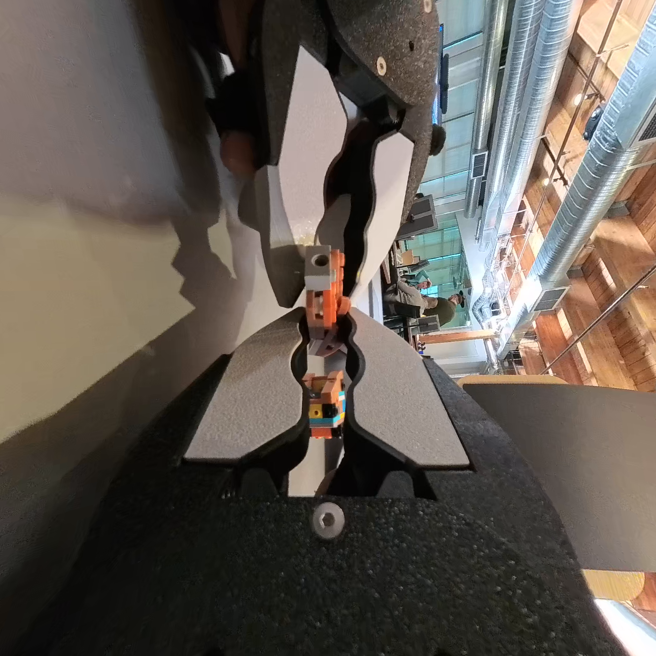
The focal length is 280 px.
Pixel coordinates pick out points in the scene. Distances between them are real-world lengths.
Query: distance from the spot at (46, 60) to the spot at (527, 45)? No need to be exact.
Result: roughly 577 centimetres
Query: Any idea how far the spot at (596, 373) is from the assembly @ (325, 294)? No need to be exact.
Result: They're about 515 centimetres apart.
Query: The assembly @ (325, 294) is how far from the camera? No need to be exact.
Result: The depth is 11 centimetres.
